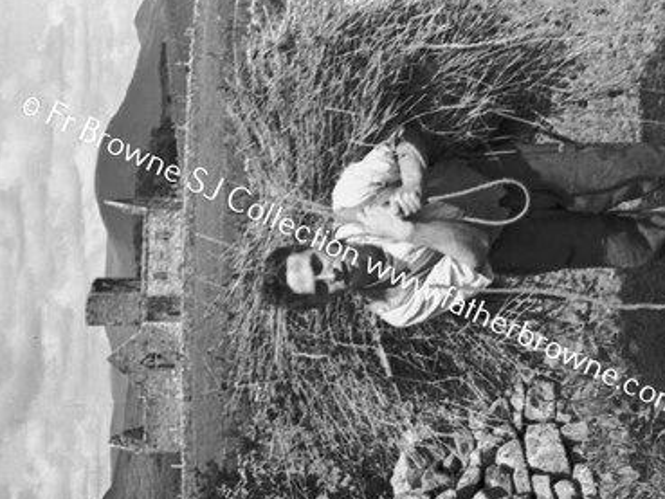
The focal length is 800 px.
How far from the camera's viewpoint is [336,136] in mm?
4765

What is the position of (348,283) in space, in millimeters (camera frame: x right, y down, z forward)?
(59, 125, 2919)

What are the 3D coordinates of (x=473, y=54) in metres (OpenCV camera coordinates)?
(0.89, -1.23, 5.05)

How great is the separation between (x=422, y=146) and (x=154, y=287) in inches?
160

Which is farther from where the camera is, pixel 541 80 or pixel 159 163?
pixel 159 163

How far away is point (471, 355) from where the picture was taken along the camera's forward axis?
4934mm

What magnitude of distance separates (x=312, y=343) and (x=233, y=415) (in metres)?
1.11

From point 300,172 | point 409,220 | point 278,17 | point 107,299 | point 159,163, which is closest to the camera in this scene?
point 409,220

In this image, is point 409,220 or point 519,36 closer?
point 409,220

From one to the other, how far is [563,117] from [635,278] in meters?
1.22

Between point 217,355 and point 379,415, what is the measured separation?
4.32 feet

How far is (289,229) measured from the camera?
4.68 meters

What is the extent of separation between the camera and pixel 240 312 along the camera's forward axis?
488 cm

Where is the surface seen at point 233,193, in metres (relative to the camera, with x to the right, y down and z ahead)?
(-0.64, -0.36, 5.21)

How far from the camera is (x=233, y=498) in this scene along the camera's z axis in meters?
5.42

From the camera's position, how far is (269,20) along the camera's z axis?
5.26 m

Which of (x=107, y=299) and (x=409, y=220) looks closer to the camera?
(x=409, y=220)

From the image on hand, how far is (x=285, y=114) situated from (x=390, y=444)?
7.05ft

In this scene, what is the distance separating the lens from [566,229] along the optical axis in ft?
11.1

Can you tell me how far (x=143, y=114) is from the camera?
32.2 feet

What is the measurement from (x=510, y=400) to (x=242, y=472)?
6.14 feet

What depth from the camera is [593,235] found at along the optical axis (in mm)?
3408

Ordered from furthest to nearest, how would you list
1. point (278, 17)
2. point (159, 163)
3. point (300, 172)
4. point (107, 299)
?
point (159, 163) → point (107, 299) → point (278, 17) → point (300, 172)
